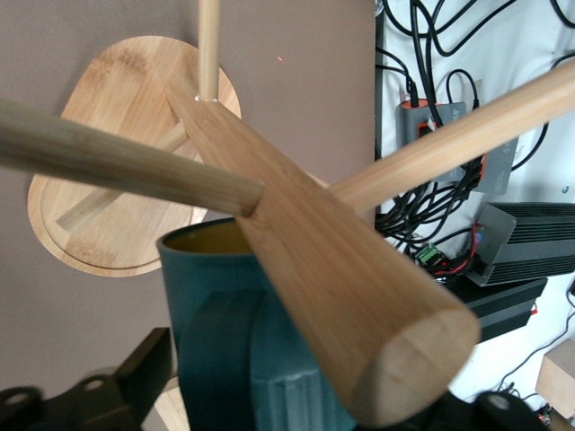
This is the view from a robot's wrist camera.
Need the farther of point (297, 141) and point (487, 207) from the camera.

point (487, 207)

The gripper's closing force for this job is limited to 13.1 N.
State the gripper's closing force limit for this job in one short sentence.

The gripper's closing force limit is 13.1 N.

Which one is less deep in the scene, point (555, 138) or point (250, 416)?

point (250, 416)

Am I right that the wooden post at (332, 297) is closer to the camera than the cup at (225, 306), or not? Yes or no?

yes

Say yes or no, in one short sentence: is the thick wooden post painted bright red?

No, the thick wooden post is not painted bright red.

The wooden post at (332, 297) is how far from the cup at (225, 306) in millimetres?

47 millimetres

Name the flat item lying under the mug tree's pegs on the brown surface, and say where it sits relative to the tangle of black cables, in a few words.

Round wooden base, left of the cables

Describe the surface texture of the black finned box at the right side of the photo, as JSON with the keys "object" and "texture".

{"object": "black finned box", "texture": "parallel ridges"}

